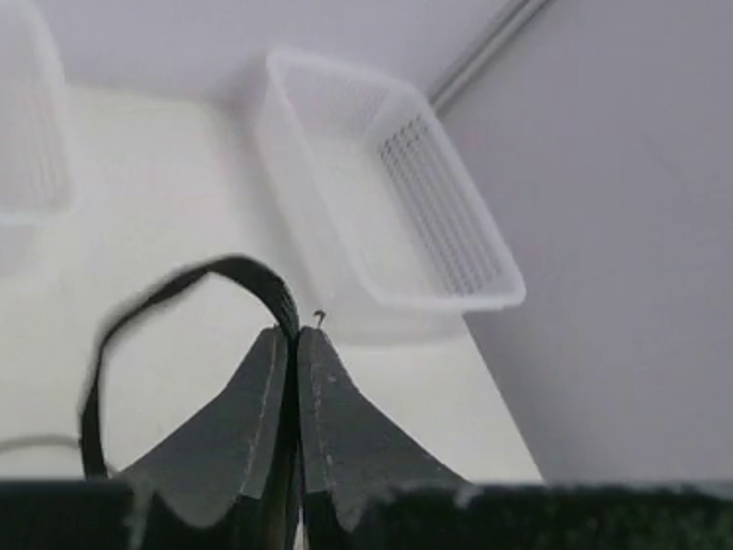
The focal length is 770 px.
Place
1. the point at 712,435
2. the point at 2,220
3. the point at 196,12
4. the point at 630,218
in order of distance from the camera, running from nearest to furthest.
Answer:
1. the point at 2,220
2. the point at 196,12
3. the point at 712,435
4. the point at 630,218

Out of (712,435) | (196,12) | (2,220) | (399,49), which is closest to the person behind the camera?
(2,220)

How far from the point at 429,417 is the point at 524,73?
0.465 metres

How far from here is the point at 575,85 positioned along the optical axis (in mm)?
959

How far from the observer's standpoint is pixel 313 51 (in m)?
0.920

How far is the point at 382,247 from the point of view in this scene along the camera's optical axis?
973mm

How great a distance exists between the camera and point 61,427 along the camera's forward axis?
0.590m

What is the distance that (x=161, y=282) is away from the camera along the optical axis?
733 mm

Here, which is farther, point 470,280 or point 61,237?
point 470,280

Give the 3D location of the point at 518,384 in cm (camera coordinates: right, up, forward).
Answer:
(18.7, -14.0, 100.9)

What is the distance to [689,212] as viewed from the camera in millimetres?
864

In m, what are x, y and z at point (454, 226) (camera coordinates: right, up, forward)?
(0.104, 0.062, 0.995)

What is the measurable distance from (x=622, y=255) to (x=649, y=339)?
0.329 ft

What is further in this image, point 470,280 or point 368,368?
point 470,280

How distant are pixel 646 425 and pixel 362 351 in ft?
1.099

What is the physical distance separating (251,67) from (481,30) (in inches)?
12.65

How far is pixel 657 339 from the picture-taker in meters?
0.890

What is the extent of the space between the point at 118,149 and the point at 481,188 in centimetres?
49.6

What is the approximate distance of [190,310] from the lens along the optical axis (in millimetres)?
736

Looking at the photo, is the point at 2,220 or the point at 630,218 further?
the point at 630,218

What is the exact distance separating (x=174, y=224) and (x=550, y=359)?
49.7 centimetres

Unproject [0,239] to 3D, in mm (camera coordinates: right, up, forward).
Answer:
(-285, 27, 565)

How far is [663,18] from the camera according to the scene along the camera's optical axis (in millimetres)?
881
